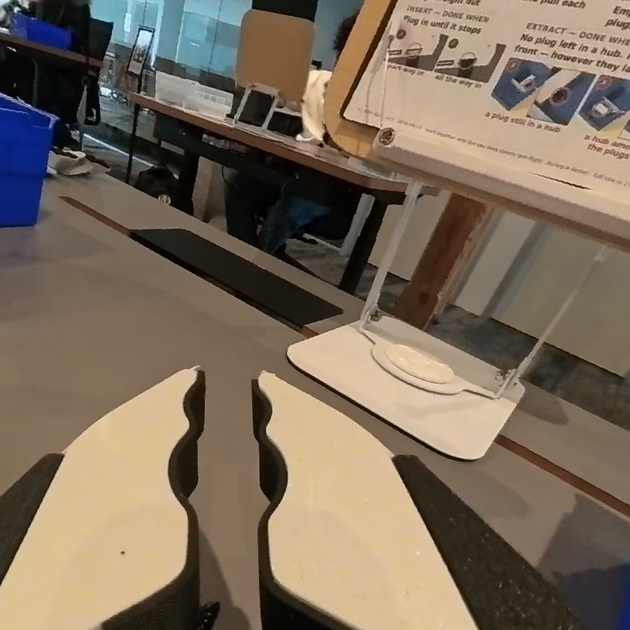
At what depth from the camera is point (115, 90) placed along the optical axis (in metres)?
4.595

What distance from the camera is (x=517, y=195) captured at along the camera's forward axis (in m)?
0.382

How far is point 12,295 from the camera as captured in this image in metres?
0.338

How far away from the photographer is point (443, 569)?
70mm

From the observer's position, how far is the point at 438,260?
2.566m

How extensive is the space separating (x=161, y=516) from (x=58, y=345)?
0.879 ft

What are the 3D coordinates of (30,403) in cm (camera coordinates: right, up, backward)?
(-15.5, -4.7, -23.5)

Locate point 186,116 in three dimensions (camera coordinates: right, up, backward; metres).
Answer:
(-0.541, 0.764, -2.075)

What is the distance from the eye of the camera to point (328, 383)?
37.5cm

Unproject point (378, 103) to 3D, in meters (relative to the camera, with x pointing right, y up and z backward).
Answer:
(0.041, 0.155, -0.433)

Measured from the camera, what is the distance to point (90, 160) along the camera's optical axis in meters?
0.743

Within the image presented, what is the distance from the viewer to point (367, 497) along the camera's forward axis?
0.270 feet

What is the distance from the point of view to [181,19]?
490.4 centimetres
